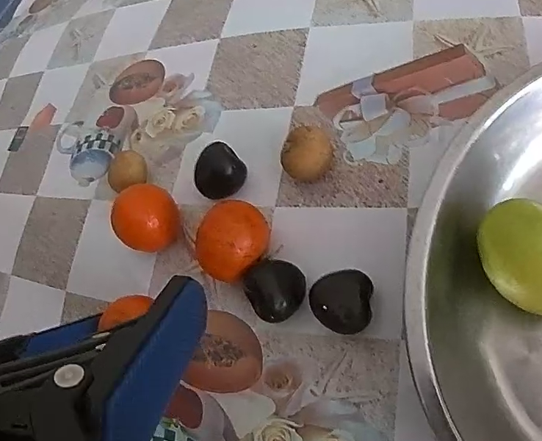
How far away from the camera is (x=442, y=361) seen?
0.476ft

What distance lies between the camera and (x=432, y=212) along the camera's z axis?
0.531 feet

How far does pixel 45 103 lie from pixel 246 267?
0.895 feet

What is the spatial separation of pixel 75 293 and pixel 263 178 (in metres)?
0.137

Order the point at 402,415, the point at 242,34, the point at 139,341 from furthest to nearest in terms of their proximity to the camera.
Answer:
the point at 242,34
the point at 402,415
the point at 139,341

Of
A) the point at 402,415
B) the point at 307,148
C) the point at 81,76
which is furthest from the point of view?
the point at 81,76

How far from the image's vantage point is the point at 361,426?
171 millimetres

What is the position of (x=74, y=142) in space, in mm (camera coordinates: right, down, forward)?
(-150, -52, 312)

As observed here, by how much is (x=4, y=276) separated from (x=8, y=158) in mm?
111

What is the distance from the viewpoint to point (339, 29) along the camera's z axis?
10.14 inches

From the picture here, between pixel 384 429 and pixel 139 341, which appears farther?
pixel 384 429

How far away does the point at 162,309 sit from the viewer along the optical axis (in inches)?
4.03

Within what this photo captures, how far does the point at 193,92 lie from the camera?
284mm

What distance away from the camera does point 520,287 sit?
0.140m

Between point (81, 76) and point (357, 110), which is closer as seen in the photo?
point (357, 110)

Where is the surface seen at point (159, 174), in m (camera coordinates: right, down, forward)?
(-0.067, -0.025, 0.265)

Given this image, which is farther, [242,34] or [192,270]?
[242,34]

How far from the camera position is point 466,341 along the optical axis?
0.158 metres

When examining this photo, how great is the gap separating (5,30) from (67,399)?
570 millimetres

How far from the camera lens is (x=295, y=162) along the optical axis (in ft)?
0.685

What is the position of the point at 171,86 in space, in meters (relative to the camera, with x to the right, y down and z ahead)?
(-0.071, -0.088, 0.294)

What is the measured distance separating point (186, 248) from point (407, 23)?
0.182 m

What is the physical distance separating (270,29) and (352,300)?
19.0 centimetres
